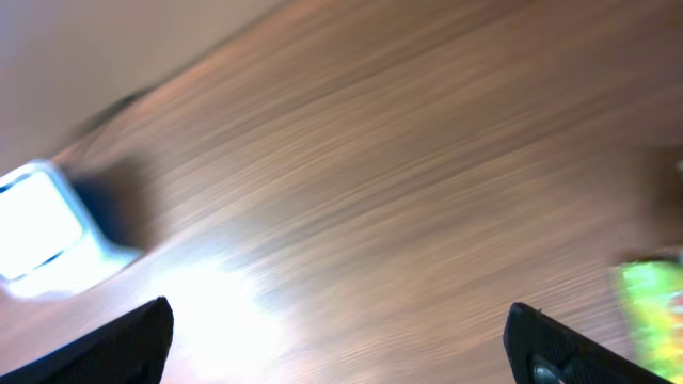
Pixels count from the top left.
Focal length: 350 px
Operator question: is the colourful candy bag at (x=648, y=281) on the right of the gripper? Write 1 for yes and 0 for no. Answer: 1
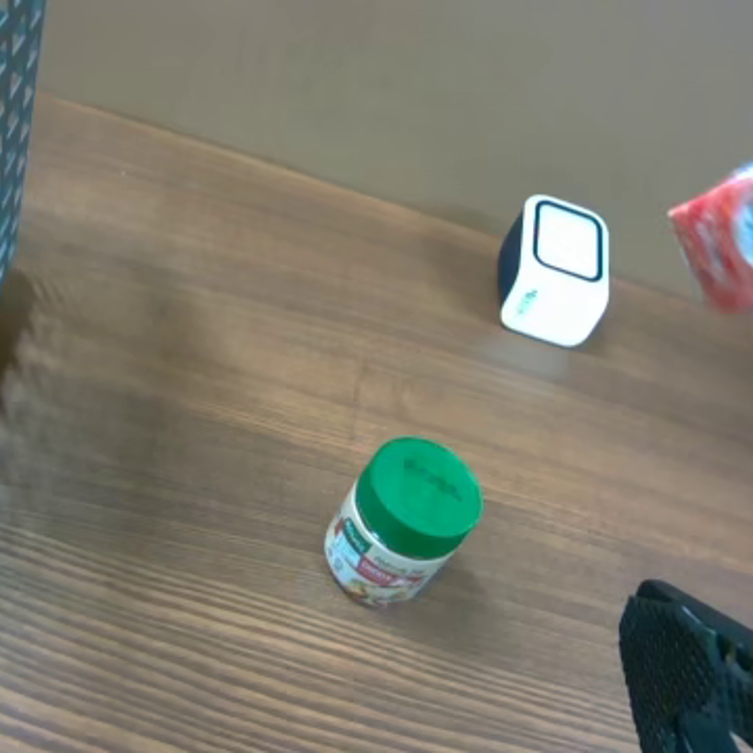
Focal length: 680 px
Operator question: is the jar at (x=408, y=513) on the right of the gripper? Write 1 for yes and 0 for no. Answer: 1
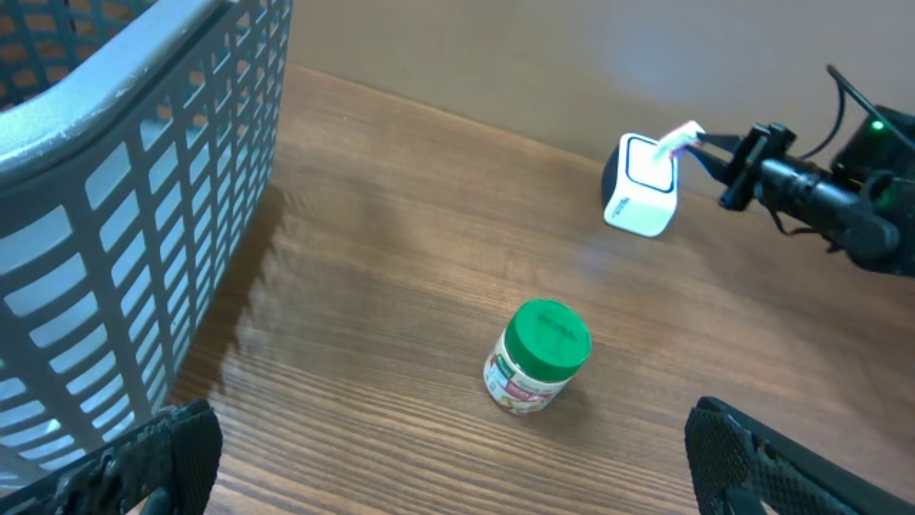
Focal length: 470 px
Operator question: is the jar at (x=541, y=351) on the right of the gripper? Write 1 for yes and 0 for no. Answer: 1
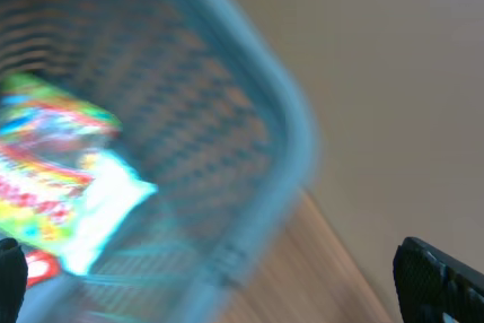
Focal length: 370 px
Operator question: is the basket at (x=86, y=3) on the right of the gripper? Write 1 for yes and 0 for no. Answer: 0
